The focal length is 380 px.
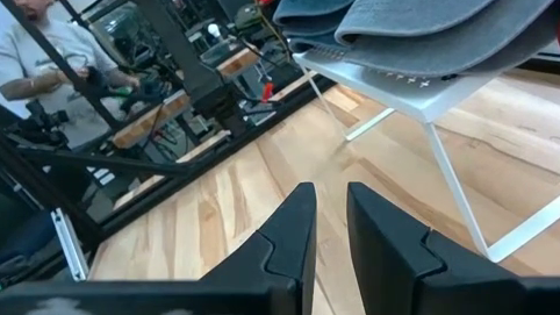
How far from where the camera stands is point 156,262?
0.603 metres

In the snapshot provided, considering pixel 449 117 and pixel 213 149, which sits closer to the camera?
pixel 449 117

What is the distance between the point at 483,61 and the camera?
19.6cm

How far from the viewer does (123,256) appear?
0.687 metres

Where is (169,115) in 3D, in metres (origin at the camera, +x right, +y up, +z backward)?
(-0.530, 0.203, -1.851)

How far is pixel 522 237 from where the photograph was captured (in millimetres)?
290

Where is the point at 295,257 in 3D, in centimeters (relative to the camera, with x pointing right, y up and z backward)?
(0.3, -1.7, -6.6)

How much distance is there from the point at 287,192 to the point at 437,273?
490mm

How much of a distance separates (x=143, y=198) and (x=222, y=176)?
21.3cm

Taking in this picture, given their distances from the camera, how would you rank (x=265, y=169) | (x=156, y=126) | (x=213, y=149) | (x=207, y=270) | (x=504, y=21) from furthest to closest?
(x=156, y=126)
(x=213, y=149)
(x=265, y=169)
(x=207, y=270)
(x=504, y=21)

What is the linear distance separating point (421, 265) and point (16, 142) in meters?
0.813

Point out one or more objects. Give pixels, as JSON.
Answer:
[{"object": "person", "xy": [33, 48]}]

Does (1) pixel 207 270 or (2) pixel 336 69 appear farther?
(1) pixel 207 270

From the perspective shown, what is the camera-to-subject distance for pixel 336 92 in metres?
0.758

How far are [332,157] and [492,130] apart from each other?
0.221 meters

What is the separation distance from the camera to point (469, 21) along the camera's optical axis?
19.7 cm

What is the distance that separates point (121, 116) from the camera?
2.051 m

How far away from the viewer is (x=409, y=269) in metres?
0.064
